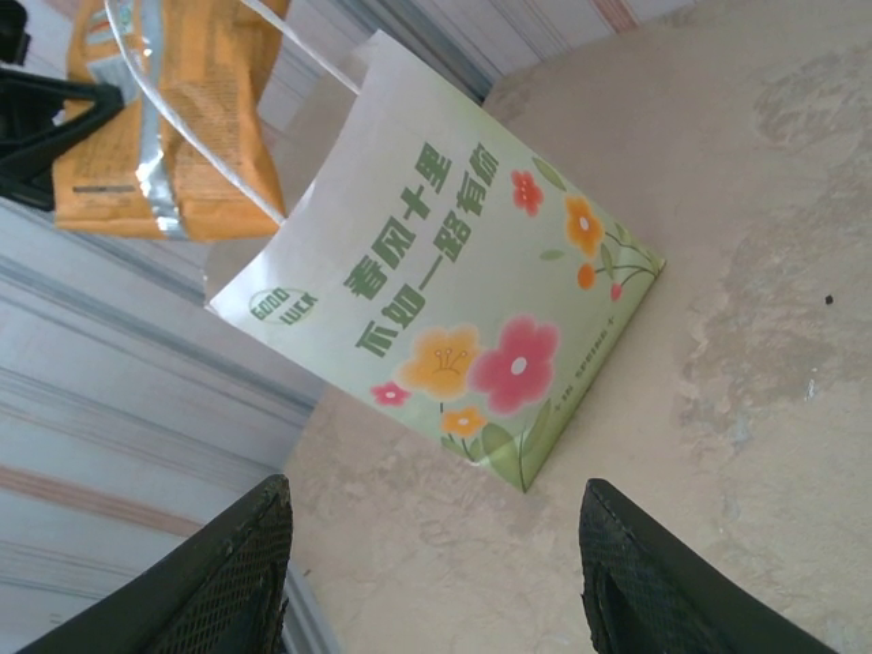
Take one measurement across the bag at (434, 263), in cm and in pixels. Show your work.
True size ≈ 17.7 cm
Endpoints: (353, 396), (512, 137)
Apparent size = sqrt((512 - 353)^2 + (396 - 137)^2) = 304 px
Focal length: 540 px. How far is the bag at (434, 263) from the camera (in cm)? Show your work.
Distance = focal length * true size / apparent size = 540 * 17.7 / 304 = 31.4 cm
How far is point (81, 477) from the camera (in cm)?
67.8
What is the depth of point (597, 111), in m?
0.57
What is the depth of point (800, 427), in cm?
28.5
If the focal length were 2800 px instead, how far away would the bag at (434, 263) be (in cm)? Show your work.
Distance = focal length * true size / apparent size = 2800 * 17.7 / 304 = 163.0 cm
